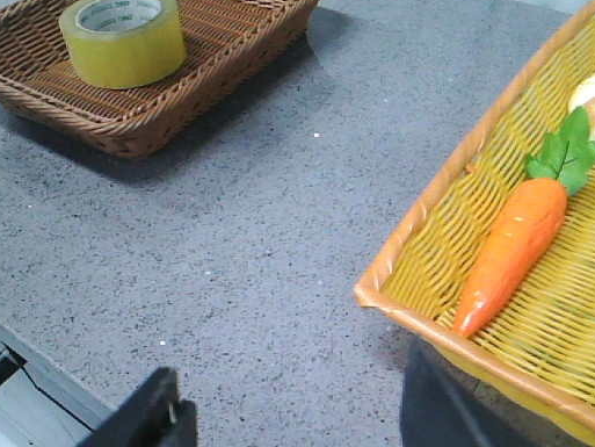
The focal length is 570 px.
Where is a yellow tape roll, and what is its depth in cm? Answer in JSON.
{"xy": [122, 34], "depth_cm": 50.9}
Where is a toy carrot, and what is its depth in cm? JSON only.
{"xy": [527, 225], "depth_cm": 37.2}
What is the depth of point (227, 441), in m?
0.32
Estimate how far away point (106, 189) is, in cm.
47.1
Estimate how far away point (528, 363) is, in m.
0.34
